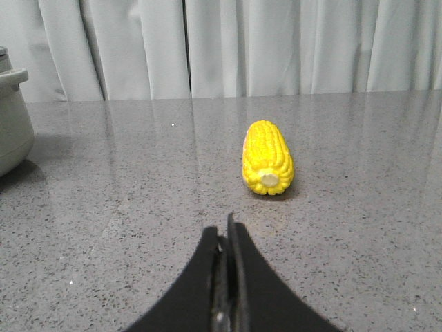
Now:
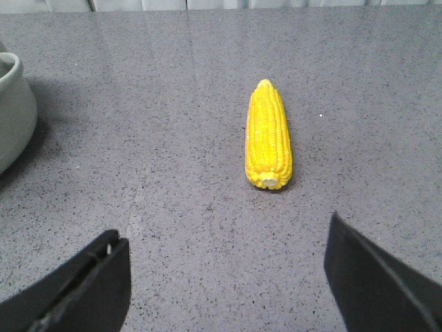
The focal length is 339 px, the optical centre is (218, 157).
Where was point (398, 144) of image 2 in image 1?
[406, 166]
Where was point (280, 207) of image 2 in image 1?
[282, 211]
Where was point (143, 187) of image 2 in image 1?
[130, 199]
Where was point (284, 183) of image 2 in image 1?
[285, 185]
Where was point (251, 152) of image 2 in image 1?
[248, 155]
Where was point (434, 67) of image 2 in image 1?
[427, 121]
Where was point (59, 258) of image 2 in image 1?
[15, 255]
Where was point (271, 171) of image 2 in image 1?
[270, 166]
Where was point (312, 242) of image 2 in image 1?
[323, 237]
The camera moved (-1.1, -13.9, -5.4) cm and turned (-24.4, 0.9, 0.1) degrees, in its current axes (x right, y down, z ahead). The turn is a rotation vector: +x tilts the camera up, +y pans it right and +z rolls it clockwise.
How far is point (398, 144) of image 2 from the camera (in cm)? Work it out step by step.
In image 1: (406, 166)
Lens distortion: small
With the camera's turn undone = (406, 166) rotated by (24.4, -0.9, -0.1) degrees = (414, 14)
Shift in y = 14 - 144 = -130 px
Pixels from centre = 14 - 157 = -143 px
Depth = (focal length × move down - pixels from centre × move ahead) / shift = (339 × (-13.9) - (-143) × (-5.4)) / (-130) = (-4712.1 - 772.2) / (-130) = -5484.3 / (-130) = 42.2 cm
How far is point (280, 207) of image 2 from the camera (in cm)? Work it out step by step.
In image 1: (282, 211)
Lens distortion: small
With the camera's turn undone = (282, 211) rotated by (24.4, -0.9, -0.1) degrees = (278, 64)
Shift in y = 64 - 207 = -143 px
Pixels from centre = 64 - 157 = -93 px
Depth = (focal length × move down - pixels from centre × move ahead) / shift = (339 × (-13.9) - (-93) × (-5.4)) / (-143) = (-4712.1 - 502.2) / (-143) = -5214.3 / (-143) = 36.5 cm
